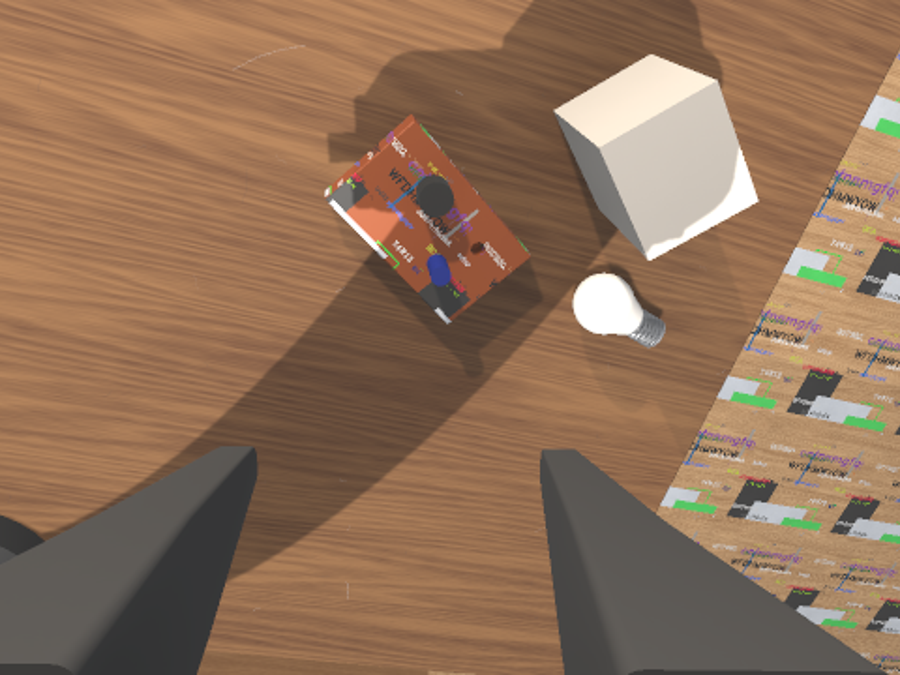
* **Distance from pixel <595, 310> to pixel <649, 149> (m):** 0.083m
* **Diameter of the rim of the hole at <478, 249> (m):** 0.006m
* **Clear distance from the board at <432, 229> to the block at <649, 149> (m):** 0.035m
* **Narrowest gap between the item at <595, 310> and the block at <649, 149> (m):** 0.025m
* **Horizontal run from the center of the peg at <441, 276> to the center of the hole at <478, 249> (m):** 0.018m
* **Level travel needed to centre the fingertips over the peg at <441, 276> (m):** 0.043m
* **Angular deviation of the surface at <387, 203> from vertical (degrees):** 90°
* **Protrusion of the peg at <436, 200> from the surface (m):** 0.010m
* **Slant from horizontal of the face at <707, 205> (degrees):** 0°
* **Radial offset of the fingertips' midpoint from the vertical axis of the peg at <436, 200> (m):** 0.028m
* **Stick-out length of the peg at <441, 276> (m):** 0.013m
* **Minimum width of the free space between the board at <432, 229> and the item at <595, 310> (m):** 0.027m
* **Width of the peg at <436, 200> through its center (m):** 0.013m
